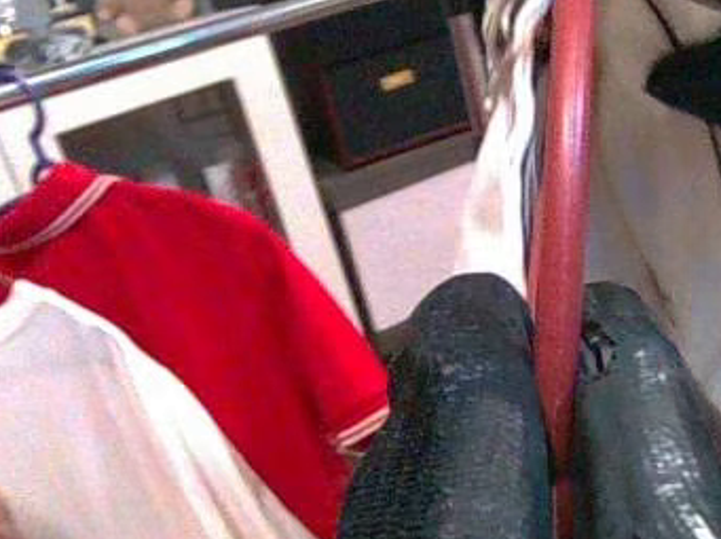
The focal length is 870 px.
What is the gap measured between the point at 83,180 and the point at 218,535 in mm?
257

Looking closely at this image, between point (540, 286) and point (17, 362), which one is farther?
point (17, 362)

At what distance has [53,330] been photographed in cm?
56.0

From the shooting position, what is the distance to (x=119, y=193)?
1.980ft

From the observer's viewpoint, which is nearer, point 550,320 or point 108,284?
point 550,320

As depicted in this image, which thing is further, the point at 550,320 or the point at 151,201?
the point at 151,201

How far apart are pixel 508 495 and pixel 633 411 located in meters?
0.013

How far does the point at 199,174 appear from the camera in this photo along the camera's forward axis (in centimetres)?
120.3

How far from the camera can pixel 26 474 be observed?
624 mm

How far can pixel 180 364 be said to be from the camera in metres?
0.631

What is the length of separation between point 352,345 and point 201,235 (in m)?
0.126

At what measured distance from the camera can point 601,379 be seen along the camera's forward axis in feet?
0.230

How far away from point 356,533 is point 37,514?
0.635m

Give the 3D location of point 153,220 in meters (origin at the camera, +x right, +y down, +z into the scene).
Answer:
(-0.140, -0.033, 0.601)

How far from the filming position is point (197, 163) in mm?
1191

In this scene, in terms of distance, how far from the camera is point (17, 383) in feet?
1.937

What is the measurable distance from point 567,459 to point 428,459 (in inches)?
0.55

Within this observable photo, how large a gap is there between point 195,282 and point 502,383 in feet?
1.816

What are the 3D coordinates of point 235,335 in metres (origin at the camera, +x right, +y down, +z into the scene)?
(-0.086, 0.046, 0.612)

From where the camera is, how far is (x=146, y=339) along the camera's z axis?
0.632 meters

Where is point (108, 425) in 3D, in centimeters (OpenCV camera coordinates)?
(-16.0, 10.0, 56.9)
